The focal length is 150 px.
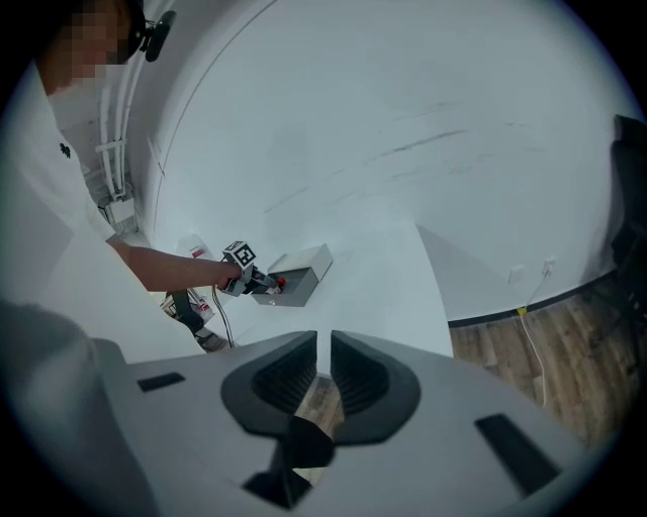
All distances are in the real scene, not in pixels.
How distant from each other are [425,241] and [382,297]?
437mm

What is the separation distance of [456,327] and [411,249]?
77.2cm

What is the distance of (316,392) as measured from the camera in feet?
2.54

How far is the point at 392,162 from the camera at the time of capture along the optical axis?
484mm

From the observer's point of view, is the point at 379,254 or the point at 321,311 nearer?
the point at 321,311

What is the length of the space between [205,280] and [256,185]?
0.60 meters

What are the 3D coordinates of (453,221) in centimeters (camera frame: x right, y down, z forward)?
(51.8, -14.6, 50.4)

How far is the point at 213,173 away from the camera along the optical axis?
78.6 cm

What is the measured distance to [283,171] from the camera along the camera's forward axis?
648 millimetres

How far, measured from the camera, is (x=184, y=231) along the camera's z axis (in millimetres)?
1351

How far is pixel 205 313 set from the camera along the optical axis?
1489mm

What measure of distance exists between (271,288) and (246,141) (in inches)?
29.06

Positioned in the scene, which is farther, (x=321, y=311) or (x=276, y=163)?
(x=276, y=163)

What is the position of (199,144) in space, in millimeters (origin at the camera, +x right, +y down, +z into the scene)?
(-834, -750, 700)

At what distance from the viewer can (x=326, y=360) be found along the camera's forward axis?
24.0 centimetres

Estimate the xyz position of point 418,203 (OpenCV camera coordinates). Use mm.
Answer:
(364, -214, 529)

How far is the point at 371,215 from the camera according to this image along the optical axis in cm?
62.7

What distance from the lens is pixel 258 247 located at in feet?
3.25

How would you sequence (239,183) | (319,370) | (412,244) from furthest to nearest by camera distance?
(239,183), (412,244), (319,370)

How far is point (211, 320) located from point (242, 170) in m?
0.78

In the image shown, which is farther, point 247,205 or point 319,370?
point 247,205

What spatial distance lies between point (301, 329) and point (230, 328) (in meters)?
0.31

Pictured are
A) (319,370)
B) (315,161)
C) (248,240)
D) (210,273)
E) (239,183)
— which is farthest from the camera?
(248,240)
